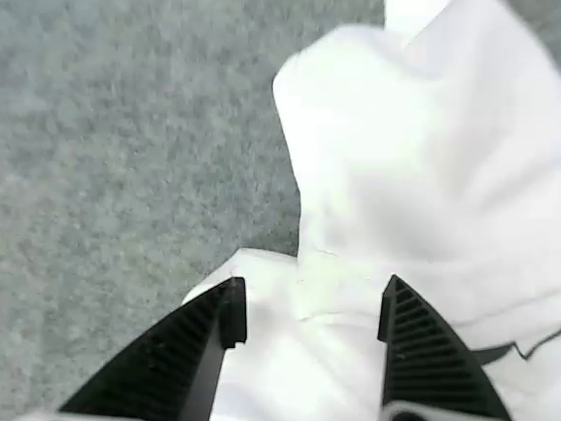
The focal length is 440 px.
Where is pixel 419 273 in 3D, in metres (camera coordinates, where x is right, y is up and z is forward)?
(0.050, -0.023, 0.162)

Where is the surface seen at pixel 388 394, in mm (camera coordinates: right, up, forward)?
(20, -35, 84)

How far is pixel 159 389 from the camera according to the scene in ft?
0.28

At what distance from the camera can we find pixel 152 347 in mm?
97

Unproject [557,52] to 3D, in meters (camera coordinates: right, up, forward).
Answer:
(0.115, 0.066, 0.190)

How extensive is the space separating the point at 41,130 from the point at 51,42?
0.03 metres

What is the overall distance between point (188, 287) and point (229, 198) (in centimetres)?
4.0

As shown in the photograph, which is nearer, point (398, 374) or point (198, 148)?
point (398, 374)

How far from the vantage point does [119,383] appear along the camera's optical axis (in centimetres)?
8.6

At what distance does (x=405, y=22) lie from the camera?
0.18m

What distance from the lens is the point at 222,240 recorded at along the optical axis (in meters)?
0.18

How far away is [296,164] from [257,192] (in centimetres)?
2.1

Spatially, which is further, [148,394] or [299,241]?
[299,241]

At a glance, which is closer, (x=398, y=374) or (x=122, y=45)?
(x=398, y=374)

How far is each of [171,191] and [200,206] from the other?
0.01 metres

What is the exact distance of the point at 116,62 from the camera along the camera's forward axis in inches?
6.67

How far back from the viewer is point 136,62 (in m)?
0.17

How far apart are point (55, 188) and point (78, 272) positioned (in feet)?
0.11

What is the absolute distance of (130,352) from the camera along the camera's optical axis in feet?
0.31

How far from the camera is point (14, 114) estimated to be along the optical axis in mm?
167

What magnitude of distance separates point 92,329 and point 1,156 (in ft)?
0.25
